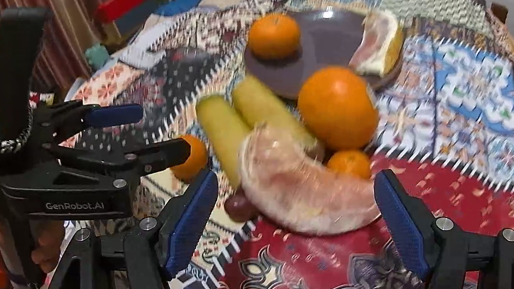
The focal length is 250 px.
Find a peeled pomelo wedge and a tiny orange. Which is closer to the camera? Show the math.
Peeled pomelo wedge: pixel (306, 191), depth ≈ 15.0 cm
Tiny orange: pixel (348, 165), depth ≈ 17.0 cm
Depths: 15.0 < 17.0
Answer: peeled pomelo wedge
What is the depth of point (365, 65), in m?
0.264
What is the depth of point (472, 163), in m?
0.177
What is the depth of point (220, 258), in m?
0.137
